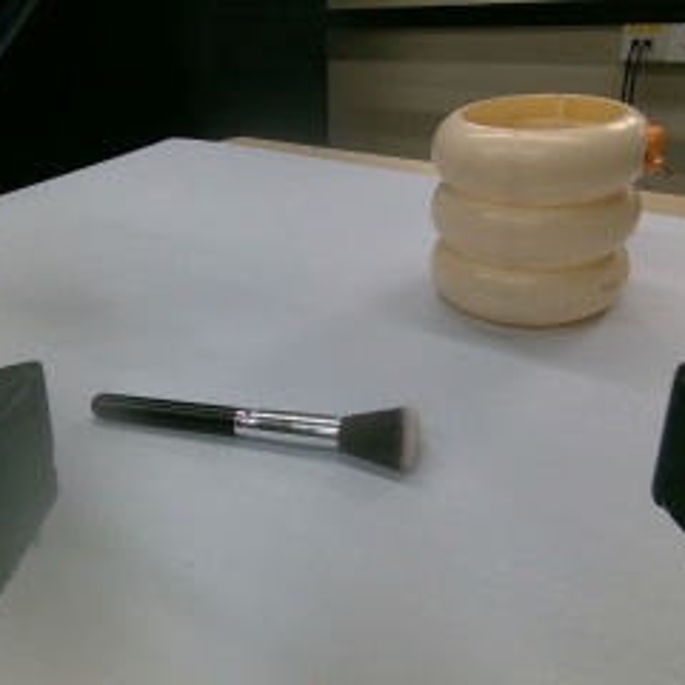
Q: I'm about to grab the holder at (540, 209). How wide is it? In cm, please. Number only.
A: 9.8
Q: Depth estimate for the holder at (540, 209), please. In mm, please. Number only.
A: 283
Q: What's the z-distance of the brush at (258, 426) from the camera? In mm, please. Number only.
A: 259
